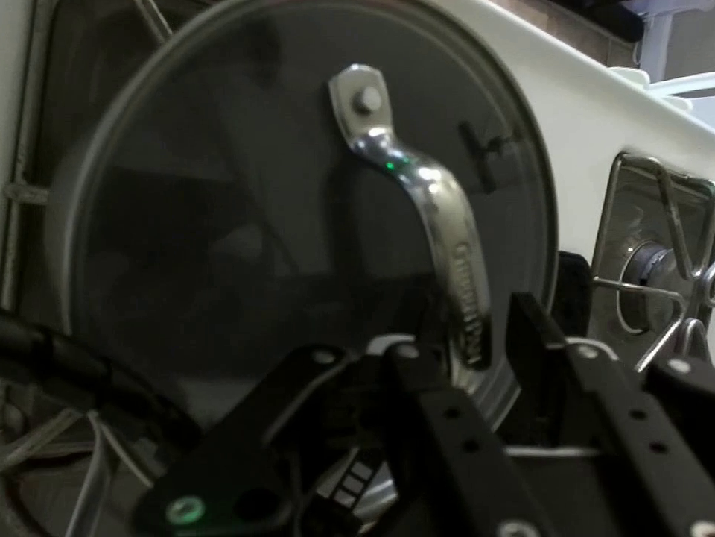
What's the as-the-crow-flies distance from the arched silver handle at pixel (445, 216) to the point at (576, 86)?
293mm
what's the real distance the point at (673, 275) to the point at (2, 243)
Roughly 476mm in a straight line.
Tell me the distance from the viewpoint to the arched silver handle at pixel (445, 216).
I'd say 153mm.
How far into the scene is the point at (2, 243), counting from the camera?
Roughly 220mm from the viewpoint.
